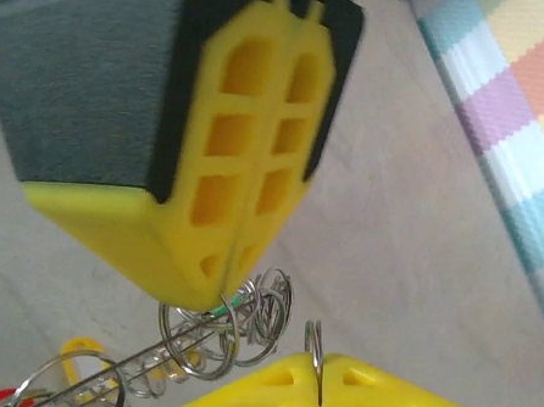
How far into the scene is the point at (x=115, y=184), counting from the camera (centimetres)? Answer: about 7.6 centimetres
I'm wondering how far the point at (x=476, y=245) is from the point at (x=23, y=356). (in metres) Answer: about 0.451 metres
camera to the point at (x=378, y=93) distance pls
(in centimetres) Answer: about 57.1 centimetres
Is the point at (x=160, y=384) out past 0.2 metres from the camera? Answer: yes
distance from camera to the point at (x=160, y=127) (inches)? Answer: about 2.7 inches
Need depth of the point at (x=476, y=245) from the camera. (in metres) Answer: about 0.529 metres
